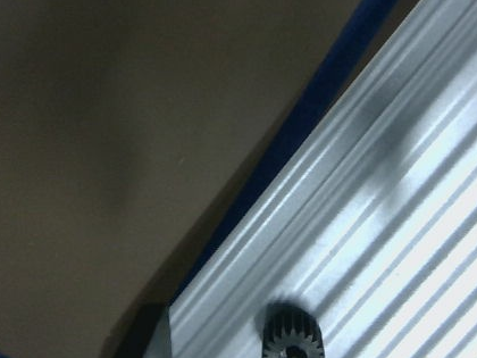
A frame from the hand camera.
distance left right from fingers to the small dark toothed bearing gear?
0.9 cm to the left

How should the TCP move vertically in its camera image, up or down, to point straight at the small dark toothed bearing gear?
down

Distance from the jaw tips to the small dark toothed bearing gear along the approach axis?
1.9 cm

